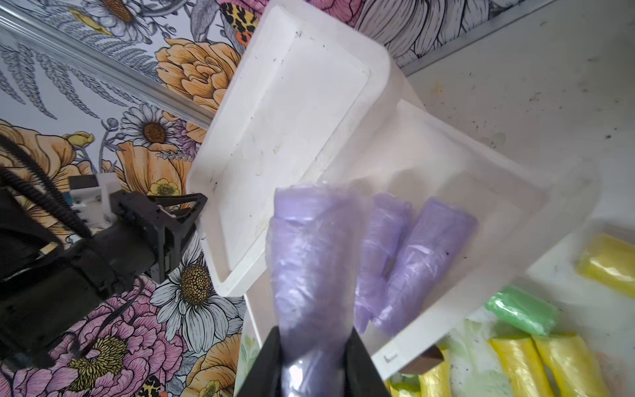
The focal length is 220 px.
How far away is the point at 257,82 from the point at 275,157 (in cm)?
10.5

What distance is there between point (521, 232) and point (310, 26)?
0.220 metres

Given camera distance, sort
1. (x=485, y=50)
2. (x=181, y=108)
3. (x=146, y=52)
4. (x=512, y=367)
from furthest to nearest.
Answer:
(x=181, y=108)
(x=146, y=52)
(x=485, y=50)
(x=512, y=367)

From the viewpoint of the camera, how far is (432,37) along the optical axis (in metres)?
0.394

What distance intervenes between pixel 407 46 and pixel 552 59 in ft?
0.689

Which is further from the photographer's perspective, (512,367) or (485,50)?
(485,50)

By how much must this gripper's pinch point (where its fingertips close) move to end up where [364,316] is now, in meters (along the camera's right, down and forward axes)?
(0.040, 0.028, 0.077)

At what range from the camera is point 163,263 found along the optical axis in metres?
0.260

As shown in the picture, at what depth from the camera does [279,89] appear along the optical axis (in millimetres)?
262

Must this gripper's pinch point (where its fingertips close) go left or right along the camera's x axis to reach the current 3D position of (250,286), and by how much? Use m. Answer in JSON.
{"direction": "left", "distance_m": 0.069}

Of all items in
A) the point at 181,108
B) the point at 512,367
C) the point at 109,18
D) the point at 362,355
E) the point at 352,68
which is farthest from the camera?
the point at 181,108

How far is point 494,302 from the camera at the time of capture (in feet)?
0.813

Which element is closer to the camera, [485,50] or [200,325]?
[485,50]

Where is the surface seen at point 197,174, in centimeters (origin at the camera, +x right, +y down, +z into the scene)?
(-17.0, -4.6, 33.0)

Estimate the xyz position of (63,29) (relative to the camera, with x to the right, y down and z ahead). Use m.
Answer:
(-0.498, -0.334, 0.448)

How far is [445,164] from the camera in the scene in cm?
18.5

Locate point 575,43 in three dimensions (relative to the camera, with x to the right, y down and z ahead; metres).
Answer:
(0.323, -0.187, 0.273)

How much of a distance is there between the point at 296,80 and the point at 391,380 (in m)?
0.387

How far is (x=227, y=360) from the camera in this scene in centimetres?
65.0

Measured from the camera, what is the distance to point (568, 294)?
23.4 centimetres

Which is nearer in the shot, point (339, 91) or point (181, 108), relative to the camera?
point (339, 91)

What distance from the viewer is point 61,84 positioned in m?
0.466

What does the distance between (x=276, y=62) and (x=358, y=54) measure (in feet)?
0.477

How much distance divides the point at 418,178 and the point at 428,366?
13.5 centimetres

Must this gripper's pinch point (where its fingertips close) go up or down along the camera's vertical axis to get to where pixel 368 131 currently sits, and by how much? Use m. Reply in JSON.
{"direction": "up", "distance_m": 0.103}

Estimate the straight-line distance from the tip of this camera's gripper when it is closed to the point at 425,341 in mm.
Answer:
74

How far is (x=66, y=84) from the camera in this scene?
47.2 centimetres
